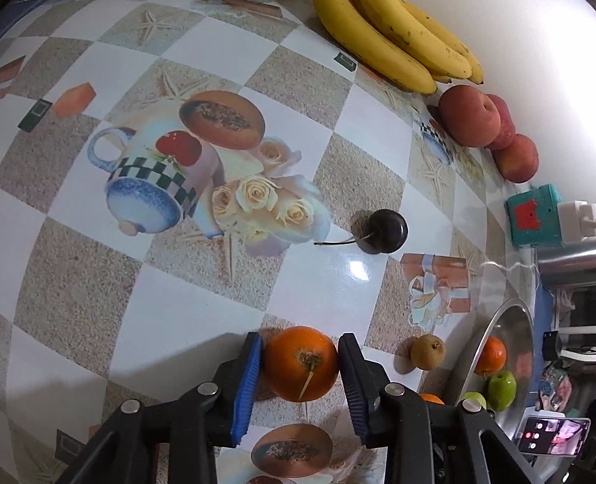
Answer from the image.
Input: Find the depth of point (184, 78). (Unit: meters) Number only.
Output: 0.133
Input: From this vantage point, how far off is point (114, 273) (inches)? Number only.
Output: 4.0
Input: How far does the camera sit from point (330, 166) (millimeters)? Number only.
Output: 162
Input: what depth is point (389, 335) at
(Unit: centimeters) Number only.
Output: 15.9
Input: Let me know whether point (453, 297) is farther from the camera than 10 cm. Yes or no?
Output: Yes.
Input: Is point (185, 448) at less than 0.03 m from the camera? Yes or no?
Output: No.
